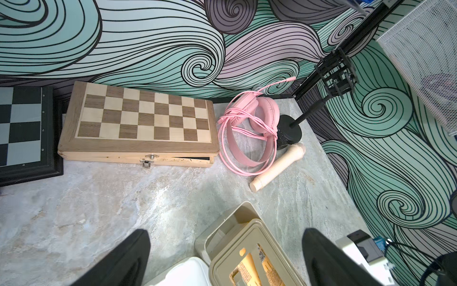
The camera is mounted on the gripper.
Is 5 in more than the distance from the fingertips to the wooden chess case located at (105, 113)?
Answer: no
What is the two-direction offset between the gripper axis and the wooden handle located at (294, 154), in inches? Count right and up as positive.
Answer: [8.1, -5.9]
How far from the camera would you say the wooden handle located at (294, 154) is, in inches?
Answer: 18.8
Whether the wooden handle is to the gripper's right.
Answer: yes
